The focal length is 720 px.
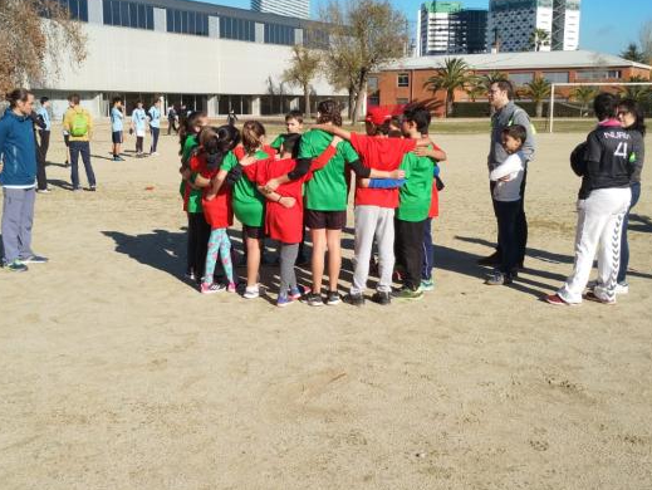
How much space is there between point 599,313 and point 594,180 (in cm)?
118

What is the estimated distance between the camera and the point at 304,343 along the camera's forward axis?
5616 mm

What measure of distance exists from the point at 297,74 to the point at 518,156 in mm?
61458

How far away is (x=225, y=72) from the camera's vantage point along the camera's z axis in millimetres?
63999

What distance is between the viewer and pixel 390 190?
20.9 feet

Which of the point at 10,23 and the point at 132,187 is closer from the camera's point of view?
the point at 132,187

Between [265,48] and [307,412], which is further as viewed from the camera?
[265,48]

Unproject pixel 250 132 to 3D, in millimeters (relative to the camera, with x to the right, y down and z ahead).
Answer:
(-693, -1031, 6520)

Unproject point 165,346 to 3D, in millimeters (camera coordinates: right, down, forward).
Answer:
(-1253, 785, 5532)

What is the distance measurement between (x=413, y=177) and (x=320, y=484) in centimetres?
363

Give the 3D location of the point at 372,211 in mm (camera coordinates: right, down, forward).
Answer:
(409, -300, 6427)

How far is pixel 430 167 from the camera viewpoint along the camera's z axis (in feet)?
22.0

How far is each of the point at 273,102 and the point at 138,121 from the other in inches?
1962

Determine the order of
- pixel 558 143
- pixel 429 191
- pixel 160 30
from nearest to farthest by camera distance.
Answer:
pixel 429 191
pixel 558 143
pixel 160 30

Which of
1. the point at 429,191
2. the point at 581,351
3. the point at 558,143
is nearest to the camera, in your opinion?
the point at 581,351

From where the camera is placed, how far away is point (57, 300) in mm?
6730

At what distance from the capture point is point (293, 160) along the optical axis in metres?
6.30

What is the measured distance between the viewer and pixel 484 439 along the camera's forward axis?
4156 mm

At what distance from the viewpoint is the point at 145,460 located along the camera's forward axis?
3.81m

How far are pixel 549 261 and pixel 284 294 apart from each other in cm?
365

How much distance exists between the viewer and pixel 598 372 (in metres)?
5.14

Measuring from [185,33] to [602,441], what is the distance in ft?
199

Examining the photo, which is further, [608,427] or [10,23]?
[10,23]
